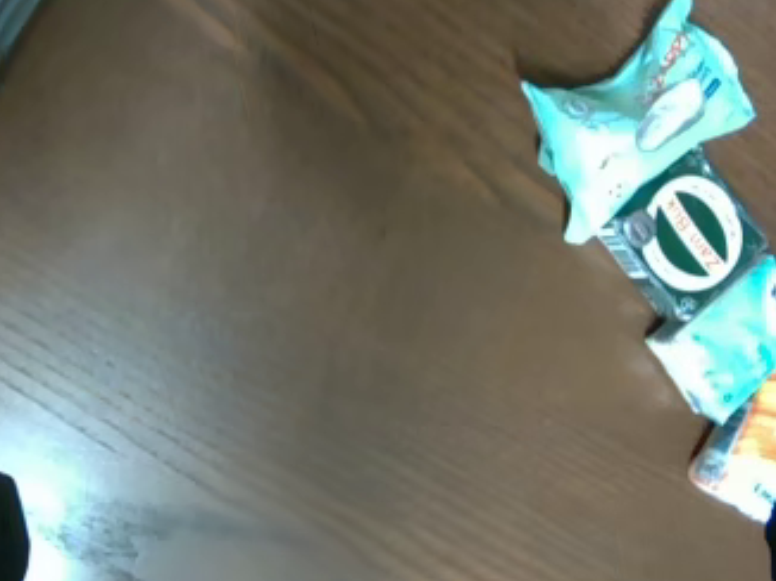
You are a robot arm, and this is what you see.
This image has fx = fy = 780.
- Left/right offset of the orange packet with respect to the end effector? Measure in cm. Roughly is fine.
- right 19 cm
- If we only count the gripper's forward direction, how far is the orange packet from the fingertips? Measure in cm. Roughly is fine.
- 23 cm
